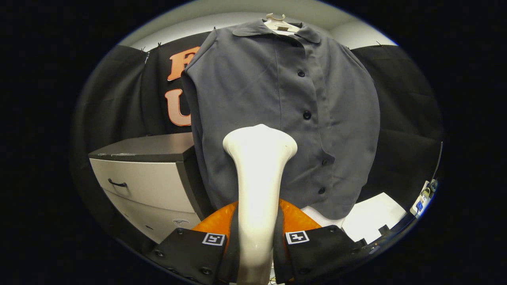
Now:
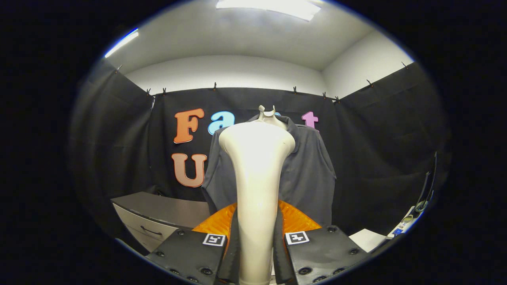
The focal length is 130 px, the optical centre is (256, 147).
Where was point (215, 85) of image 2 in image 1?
[214, 28]
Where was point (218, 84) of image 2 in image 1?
[218, 27]
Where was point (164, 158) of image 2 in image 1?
[158, 101]
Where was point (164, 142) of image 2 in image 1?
[158, 86]
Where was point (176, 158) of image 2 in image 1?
[170, 95]
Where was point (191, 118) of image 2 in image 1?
[187, 56]
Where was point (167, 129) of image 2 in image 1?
[161, 74]
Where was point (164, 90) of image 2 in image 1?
[159, 44]
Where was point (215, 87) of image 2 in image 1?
[214, 29]
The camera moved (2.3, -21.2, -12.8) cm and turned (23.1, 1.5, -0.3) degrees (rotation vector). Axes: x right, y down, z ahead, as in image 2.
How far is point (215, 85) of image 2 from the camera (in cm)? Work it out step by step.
Same point in image 1: (214, 28)
Lens distortion: too large to triangulate
Depth ≈ 118.5 cm
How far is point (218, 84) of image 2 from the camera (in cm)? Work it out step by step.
Same point in image 1: (218, 27)
Lens distortion: too large to triangulate
Depth ≈ 123.3 cm
